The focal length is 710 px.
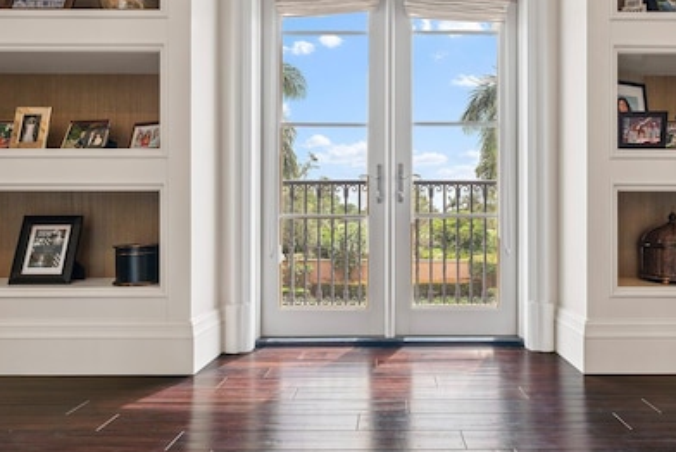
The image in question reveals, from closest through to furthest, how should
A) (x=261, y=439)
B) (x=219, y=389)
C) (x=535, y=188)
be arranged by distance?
1. (x=261, y=439)
2. (x=219, y=389)
3. (x=535, y=188)

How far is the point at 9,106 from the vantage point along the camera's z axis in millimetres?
3291

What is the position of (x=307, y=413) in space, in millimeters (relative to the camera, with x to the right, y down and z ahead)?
(-91, 583, 2242)

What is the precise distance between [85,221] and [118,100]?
561 millimetres

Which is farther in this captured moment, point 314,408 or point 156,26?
point 156,26

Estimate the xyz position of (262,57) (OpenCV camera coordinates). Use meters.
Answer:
(-0.37, -0.83, 3.52)

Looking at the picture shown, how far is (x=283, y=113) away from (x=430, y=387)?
1653 mm

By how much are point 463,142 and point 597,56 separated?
0.92 m

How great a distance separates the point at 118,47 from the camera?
9.32ft

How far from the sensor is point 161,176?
283cm

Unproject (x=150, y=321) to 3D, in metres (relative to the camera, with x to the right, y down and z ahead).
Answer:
(-0.73, 0.37, 2.85)

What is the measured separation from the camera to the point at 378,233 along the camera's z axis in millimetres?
3545

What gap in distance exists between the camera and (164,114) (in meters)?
2.82

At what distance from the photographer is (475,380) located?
104 inches

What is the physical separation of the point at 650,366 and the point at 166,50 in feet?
7.44

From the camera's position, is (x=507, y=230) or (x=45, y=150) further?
(x=507, y=230)

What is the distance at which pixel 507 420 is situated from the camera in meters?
2.12

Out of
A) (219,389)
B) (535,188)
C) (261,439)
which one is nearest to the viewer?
(261,439)

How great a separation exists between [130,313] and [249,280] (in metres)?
0.64

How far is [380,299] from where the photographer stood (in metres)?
3.56

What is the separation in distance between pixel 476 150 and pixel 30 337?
2152 millimetres

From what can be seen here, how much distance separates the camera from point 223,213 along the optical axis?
3.29 meters

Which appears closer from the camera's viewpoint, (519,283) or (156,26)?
(156,26)
